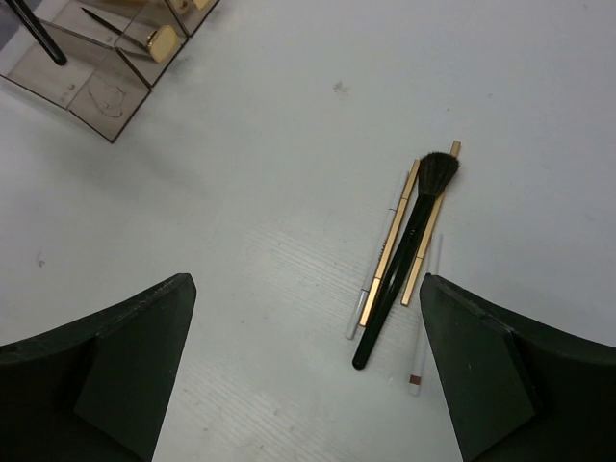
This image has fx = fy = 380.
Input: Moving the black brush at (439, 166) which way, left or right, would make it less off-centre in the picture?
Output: left
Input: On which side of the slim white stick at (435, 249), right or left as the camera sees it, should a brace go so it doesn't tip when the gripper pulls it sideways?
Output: left
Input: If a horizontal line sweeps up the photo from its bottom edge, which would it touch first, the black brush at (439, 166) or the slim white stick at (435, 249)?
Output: the slim white stick
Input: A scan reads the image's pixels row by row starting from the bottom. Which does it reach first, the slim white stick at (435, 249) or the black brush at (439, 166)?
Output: the slim white stick
